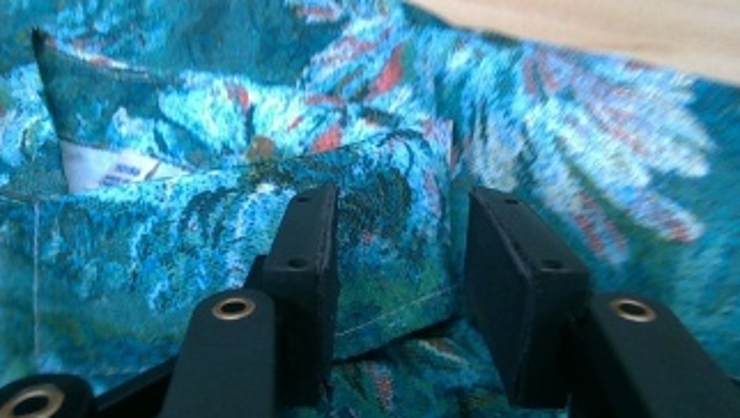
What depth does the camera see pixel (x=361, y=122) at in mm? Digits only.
129
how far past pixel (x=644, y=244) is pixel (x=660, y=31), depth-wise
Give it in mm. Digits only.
61
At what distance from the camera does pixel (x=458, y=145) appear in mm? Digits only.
124
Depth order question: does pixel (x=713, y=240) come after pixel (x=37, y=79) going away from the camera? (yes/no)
no
